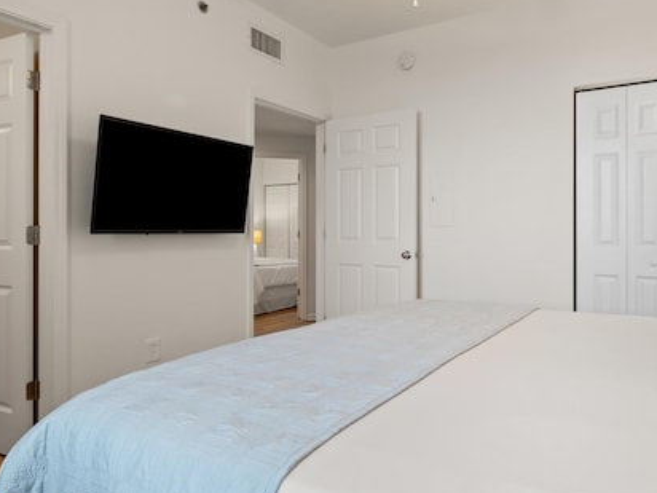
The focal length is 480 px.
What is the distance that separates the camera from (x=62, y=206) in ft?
8.65

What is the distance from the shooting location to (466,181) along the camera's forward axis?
11.9ft

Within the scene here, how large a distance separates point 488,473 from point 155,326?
2.64m

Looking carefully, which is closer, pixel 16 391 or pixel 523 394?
pixel 523 394

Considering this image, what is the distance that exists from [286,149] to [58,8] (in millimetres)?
4010

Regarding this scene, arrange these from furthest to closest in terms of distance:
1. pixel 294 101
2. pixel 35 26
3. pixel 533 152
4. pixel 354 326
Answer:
pixel 294 101, pixel 533 152, pixel 35 26, pixel 354 326

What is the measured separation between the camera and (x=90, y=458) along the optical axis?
1.08 m

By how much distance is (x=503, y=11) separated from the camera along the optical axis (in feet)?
11.3

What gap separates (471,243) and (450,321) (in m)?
1.73

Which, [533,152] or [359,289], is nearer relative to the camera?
[533,152]

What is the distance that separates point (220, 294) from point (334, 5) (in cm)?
227

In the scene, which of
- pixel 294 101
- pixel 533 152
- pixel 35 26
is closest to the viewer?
pixel 35 26

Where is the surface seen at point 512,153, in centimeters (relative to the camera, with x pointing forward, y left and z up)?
(342, -138, 69)

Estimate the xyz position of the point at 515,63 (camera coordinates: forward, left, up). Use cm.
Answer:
(339, -140, 136)

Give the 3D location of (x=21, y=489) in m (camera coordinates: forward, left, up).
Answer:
(1.20, 0.69, -0.55)

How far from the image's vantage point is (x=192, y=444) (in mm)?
940

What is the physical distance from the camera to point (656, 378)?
1.17 meters

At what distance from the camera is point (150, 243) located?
3.05 m

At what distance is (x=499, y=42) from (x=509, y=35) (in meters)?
0.08

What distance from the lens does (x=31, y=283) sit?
267 cm

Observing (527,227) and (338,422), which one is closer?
(338,422)

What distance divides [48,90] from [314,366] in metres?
2.14

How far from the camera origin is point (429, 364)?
4.50 feet
